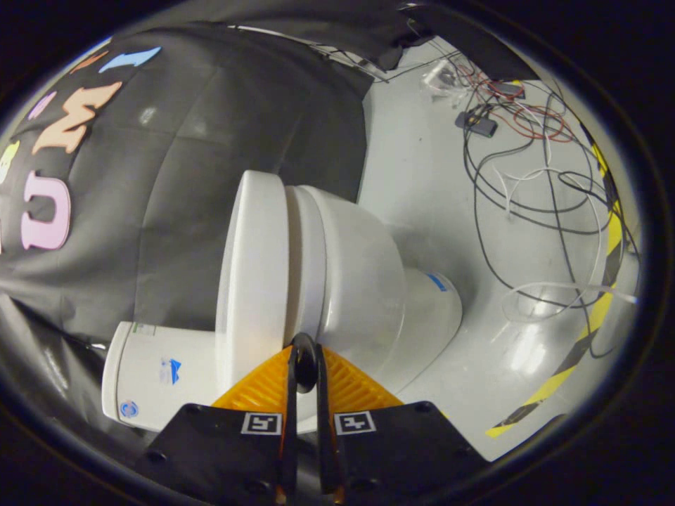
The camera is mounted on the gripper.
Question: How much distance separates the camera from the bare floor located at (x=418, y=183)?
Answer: 57.0 cm.

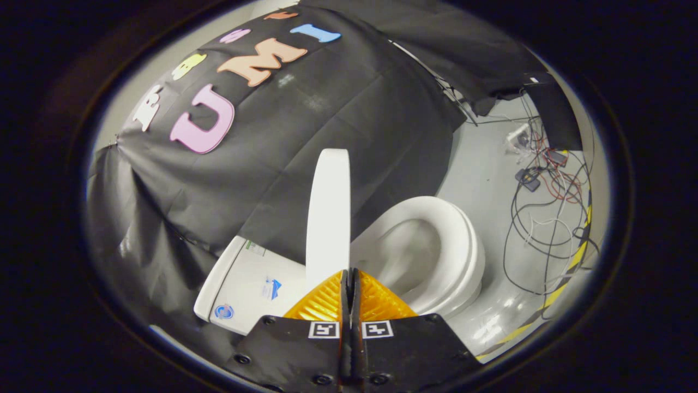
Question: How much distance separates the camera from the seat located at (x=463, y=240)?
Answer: 22.9 cm.

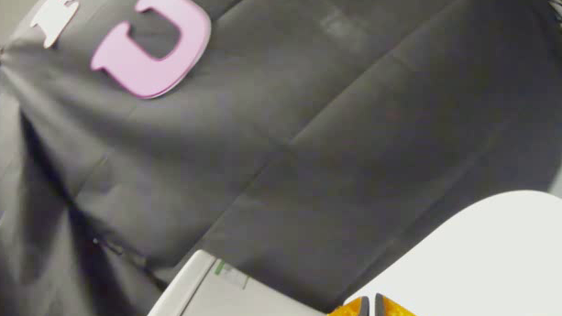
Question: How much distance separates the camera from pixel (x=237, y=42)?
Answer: 64.0 cm.

